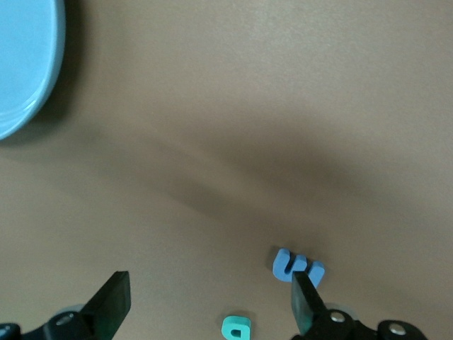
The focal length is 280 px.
Compute the left/right, up/down and forward/back components of the move to the blue plate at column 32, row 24, in the hand frame. A rough figure will do. Reply in plain English.
The fingertips need to go 5 inches to the left, 6 inches up and 1 inch forward.
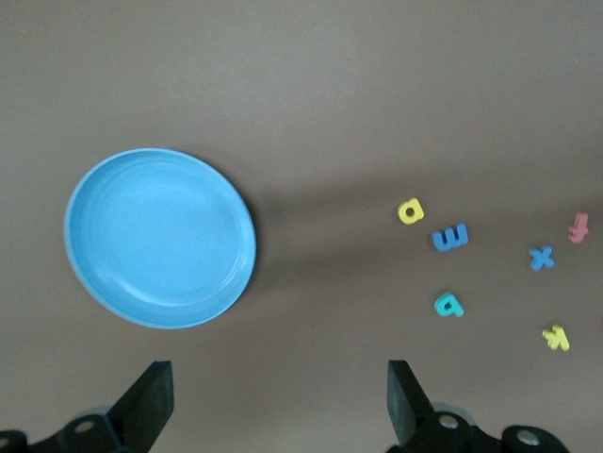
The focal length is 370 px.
Compute the left/right, up/down and forward/back components of the move to the blue plate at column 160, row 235, in the hand frame. A rough figure will do. Reply in plain English.
The fingertips need to go 6 inches to the left, 1 inch up and 9 inches forward.
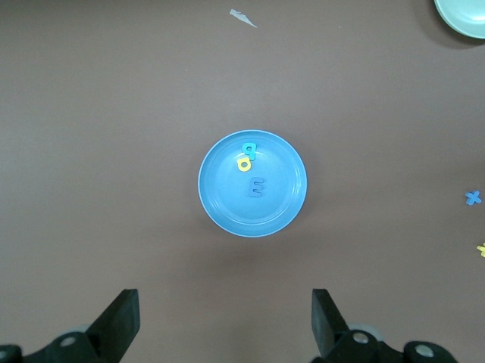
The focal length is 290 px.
Compute the left/right, up/down and forward/back components of the move to the blue plate at column 251, row 197, in the hand frame. A rough figure will do. Reply in plain English.
The fingertips need to go 1 inch to the right, 0 inches up and 15 inches forward.
